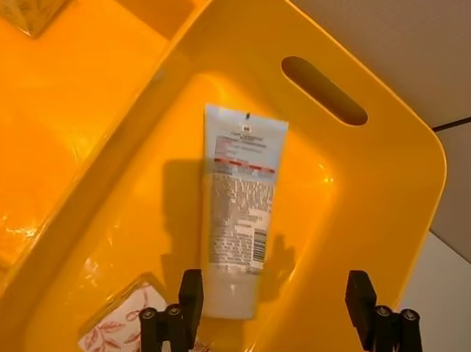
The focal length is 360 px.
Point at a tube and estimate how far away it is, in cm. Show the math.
Location: (237, 211)
Edges: (217, 317), (246, 113)
Size in pixels = √((246 - 217)² + (317 - 113)²) = 206 px
True size ≈ 16.8 cm
Depth = focal length × true size / size in pixels = 360 × 16.8 / 206 = 29.4 cm
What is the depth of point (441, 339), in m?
0.404
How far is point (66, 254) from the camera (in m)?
0.259
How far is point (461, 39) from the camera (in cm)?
18.7
